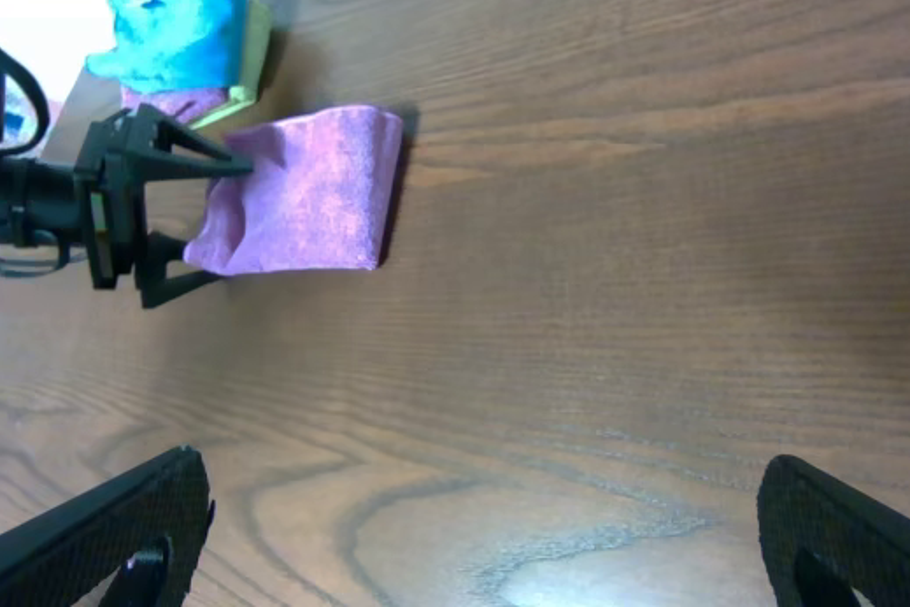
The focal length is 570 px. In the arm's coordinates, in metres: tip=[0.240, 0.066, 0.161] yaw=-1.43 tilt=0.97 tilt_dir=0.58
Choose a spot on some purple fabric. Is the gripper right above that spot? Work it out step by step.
Purple fabric: at (295, 218)
Spot straight below the gripper: (707, 523)
Gap right in the picture ≈ -0.232 m
Gap up in the picture ≈ 0.193 m
Picture right, in the arm's axes = (cos(yaw), sin(yaw)) = (cos(-1.43), sin(-1.43)) = (0.140, -0.990)
Picture up, in the arm's axes = (-sin(yaw), cos(yaw)) = (0.990, 0.140)
Move = gap right * picture right + gap up * picture up = -0.232 * (0.140, -0.990) + 0.193 * (0.990, 0.140) = (0.159, 0.257) m
Target = tip + move = (0.240, 0.066) + (0.159, 0.257) = (0.399, 0.323) m
Distance to move = sqrt(0.159^2 + 0.257^2) = 0.302 m
Lined up (within 0.02 m)? 0.302 >= 0.02, so no
